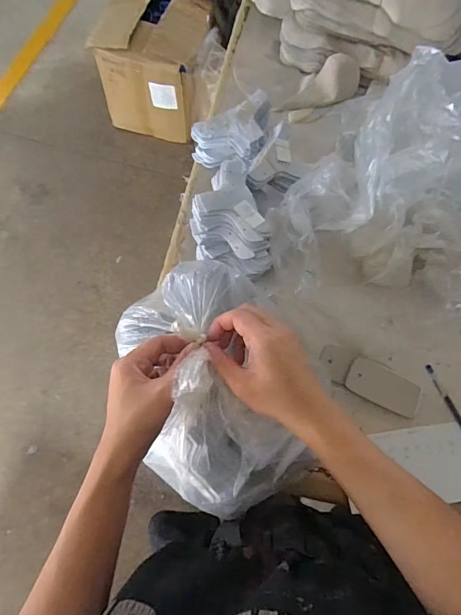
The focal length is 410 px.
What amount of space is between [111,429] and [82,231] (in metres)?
1.49

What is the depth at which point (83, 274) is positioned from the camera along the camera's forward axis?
165.1cm

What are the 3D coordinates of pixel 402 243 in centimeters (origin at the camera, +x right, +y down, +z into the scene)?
(23.7, -8.7, 56.5)

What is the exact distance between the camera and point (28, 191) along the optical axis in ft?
6.11

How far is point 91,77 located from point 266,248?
201.8cm

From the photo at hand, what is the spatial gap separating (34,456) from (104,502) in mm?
1289

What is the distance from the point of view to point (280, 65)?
845 mm

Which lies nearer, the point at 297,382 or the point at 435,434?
the point at 297,382

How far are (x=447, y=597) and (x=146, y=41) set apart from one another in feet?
5.86

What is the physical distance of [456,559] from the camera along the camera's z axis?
31.6 cm

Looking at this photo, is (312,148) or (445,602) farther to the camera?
(312,148)

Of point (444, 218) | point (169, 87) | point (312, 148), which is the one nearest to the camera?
point (444, 218)

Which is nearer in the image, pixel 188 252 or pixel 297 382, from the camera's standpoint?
pixel 297 382

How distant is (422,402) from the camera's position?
60.7 centimetres

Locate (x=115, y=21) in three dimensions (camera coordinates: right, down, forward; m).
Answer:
(-0.446, -1.106, 1.593)

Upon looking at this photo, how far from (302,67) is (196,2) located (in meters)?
1.05

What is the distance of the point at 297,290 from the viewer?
596 millimetres

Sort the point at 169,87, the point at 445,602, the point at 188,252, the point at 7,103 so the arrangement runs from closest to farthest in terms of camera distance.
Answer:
the point at 445,602 < the point at 188,252 < the point at 169,87 < the point at 7,103

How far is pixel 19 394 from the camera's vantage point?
1.45 meters

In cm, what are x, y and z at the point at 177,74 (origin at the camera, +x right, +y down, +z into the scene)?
(-20.0, -88.3, 156.0)

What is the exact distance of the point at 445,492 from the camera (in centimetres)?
56.4

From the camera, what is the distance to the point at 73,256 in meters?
1.68

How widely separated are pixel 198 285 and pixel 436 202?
1.179 feet
